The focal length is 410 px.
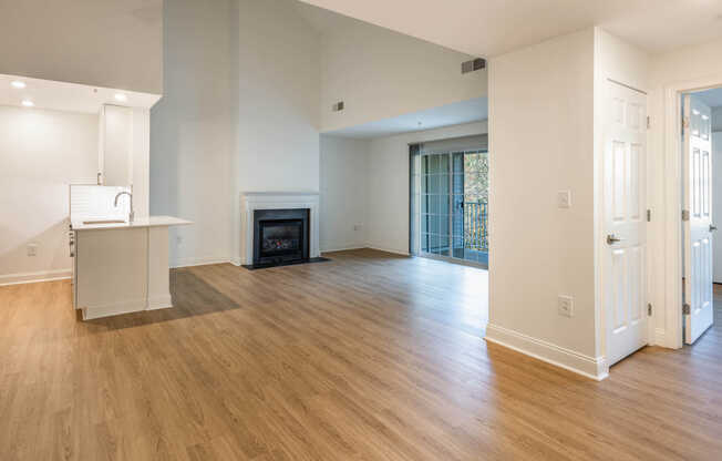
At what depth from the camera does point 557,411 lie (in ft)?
7.39

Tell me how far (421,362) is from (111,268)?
122 inches

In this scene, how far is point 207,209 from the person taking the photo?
677 centimetres

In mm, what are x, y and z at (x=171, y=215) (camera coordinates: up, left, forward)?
(236, 2994, 6398)

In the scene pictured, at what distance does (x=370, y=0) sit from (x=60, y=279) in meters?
5.73

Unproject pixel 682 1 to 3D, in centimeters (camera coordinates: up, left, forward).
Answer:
(129, -182, 229)

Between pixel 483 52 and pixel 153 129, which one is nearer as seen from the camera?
pixel 483 52

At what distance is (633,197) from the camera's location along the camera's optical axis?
9.97 feet

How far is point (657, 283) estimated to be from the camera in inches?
127

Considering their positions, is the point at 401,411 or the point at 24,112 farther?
the point at 24,112

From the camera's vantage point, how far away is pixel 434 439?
2006 mm

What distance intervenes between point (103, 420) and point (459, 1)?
118 inches

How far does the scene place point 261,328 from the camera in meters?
3.69

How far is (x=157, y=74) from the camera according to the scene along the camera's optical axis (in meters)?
4.61

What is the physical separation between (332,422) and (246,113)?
18.5 ft

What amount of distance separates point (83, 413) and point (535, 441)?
240 cm

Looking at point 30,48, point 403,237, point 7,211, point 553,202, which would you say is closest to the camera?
point 553,202

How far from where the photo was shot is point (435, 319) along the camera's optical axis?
12.9ft

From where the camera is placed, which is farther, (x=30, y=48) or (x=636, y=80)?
(x=30, y=48)

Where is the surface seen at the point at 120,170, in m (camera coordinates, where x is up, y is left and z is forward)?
(0.74, 2.96, 4.98)

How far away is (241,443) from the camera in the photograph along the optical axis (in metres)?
1.98

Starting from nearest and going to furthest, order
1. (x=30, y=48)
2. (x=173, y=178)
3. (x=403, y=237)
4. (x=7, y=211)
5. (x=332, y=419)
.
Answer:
(x=332, y=419) < (x=30, y=48) < (x=7, y=211) < (x=173, y=178) < (x=403, y=237)

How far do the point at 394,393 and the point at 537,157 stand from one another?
192cm
